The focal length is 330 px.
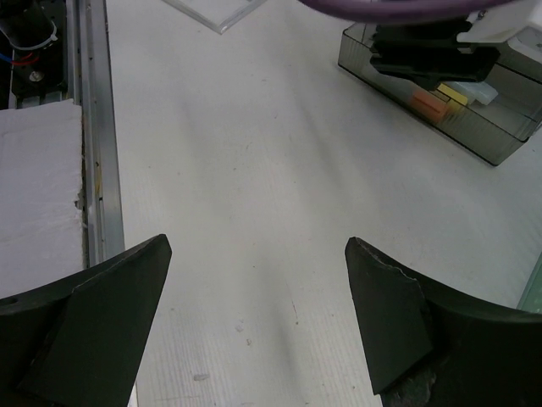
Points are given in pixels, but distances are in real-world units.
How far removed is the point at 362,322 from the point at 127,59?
498mm

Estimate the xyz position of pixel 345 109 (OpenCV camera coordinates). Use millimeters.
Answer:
(94, -126, 423)

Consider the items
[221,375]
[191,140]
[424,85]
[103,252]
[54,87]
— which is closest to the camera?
[221,375]

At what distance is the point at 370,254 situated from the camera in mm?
120

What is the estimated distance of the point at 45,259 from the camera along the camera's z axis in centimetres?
34.4

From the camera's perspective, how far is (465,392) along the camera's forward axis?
0.064 m

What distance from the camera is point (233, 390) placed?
29.1 cm

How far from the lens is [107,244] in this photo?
36.0 centimetres

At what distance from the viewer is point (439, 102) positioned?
370 mm

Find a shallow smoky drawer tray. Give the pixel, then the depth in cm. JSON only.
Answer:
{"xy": [500, 136], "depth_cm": 34.5}

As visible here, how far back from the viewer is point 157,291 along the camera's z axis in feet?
0.450

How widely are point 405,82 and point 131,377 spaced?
39.9 cm

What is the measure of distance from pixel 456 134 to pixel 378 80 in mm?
115

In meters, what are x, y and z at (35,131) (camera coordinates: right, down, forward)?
(-0.303, -0.099, 0.421)

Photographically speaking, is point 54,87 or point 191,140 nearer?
point 191,140

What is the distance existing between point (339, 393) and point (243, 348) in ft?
0.304

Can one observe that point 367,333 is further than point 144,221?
No

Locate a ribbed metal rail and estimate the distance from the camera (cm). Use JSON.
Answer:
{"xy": [94, 170], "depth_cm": 40.7}

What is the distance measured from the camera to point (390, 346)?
9.8cm
